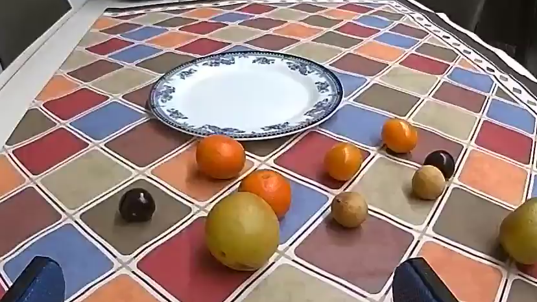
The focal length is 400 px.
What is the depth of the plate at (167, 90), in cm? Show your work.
Physical size ≈ 21.7 cm
Edge pixels: (150, 94), (342, 94)
Size in pixels = 342 − 150 = 192 px
Depth = focal length × physical size ÷ size in pixels = 400 × 21.7 ÷ 192 = 45.2 cm
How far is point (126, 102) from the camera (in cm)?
46.7
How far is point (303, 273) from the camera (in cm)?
25.0
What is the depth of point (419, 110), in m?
0.42
